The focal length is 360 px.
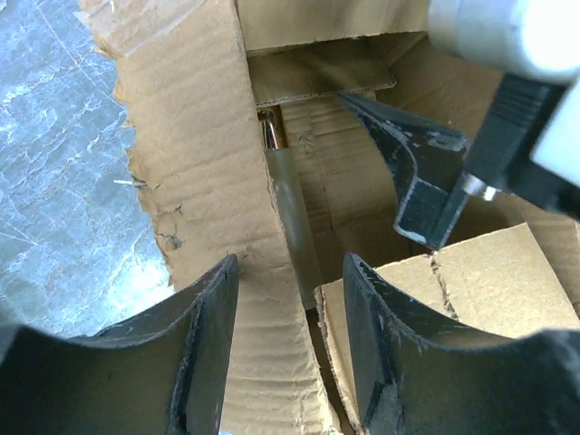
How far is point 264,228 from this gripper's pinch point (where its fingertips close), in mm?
19

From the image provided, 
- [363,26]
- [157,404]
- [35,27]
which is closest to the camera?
[157,404]

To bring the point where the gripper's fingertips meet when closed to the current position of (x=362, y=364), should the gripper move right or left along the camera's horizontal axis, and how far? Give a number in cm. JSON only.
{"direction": "right", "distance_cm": 2.3}

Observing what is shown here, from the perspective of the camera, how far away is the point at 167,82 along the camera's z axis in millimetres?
149

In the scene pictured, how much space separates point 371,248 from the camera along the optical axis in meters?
0.339

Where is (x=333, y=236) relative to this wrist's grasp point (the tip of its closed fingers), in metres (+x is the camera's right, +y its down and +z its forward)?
(0.038, -0.003, 0.182)

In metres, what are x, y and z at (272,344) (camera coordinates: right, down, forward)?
(-0.010, 0.054, 0.152)

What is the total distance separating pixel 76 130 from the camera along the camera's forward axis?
27.8 cm

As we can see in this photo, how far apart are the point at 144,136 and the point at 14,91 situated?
0.633ft

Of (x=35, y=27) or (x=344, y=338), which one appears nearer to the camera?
(x=344, y=338)

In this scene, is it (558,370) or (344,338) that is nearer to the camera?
(558,370)

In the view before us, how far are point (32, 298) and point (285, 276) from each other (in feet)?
0.774

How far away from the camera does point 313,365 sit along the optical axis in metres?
0.150

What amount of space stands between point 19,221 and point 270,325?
9.25 inches

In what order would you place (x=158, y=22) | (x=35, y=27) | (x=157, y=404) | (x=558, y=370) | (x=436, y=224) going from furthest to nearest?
(x=35, y=27) > (x=158, y=22) > (x=436, y=224) > (x=157, y=404) > (x=558, y=370)

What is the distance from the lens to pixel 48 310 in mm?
273

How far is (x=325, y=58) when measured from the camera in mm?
295

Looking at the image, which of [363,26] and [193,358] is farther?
[363,26]

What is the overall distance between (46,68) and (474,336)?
336 millimetres

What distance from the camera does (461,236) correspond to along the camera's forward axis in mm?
235

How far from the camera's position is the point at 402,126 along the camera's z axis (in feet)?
0.526

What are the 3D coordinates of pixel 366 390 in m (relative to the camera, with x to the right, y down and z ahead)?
(0.021, 0.050, 0.103)

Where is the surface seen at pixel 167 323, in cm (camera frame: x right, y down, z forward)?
(-2.9, 2.4, 8.1)

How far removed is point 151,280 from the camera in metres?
0.293

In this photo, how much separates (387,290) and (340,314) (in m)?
0.072

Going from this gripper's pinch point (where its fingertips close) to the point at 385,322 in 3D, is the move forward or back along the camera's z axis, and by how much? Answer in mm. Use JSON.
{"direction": "back", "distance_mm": 67}

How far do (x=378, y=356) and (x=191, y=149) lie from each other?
4.34 inches
